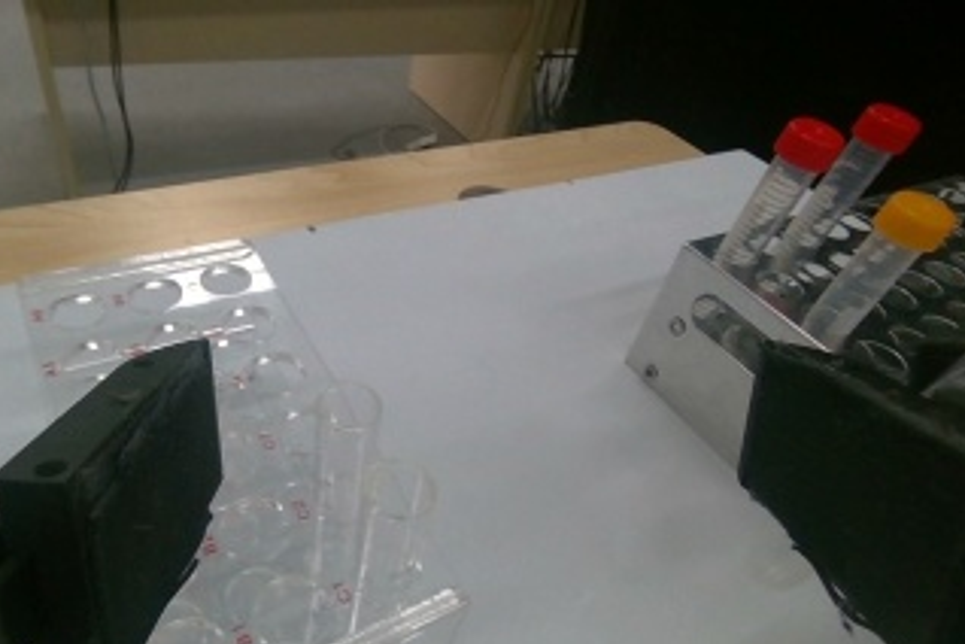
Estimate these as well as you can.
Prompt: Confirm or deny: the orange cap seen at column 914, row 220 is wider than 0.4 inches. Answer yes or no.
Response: Yes.

